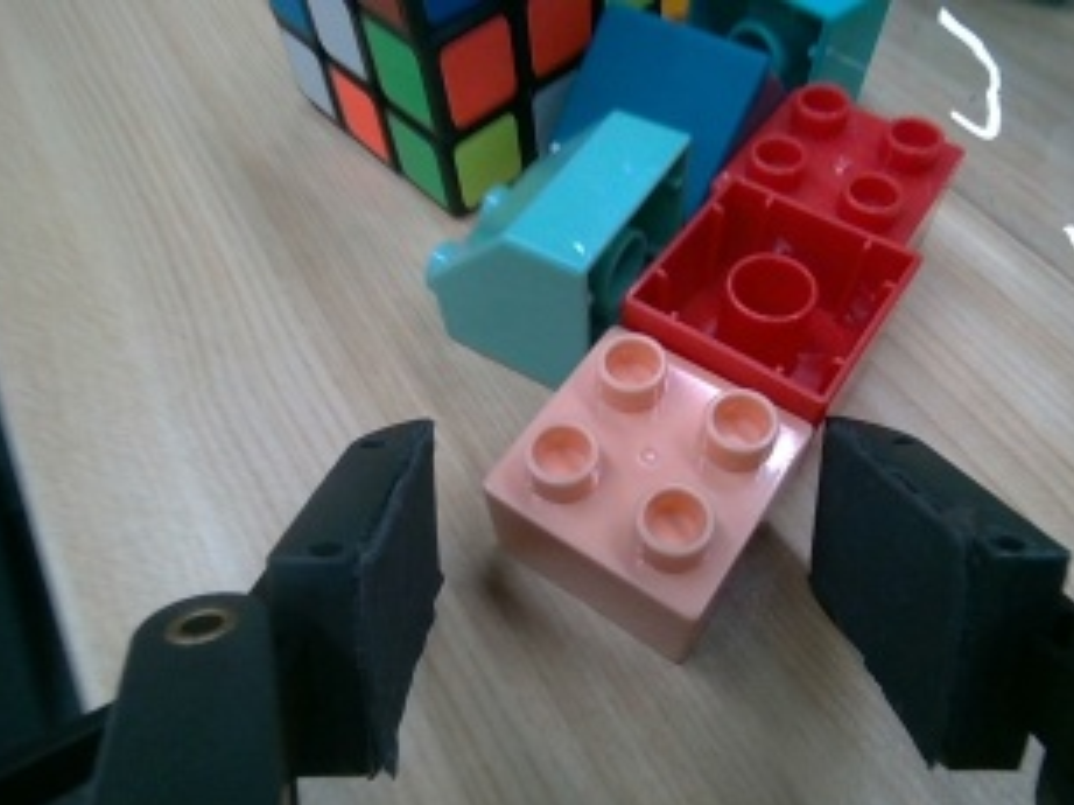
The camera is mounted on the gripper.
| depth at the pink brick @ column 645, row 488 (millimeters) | 97 |
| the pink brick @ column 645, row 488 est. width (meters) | 0.03 |
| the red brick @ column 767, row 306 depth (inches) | 5 |
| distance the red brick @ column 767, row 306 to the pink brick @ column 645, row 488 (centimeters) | 4 |
